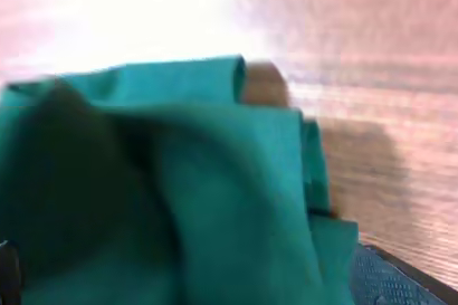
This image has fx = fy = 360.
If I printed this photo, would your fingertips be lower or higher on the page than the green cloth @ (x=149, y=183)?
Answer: Lower.
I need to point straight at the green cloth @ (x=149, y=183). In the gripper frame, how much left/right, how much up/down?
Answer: Left 2.6 centimetres; down 4.4 centimetres.
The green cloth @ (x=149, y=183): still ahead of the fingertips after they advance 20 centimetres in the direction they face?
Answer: No.
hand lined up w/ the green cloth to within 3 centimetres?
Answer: No.
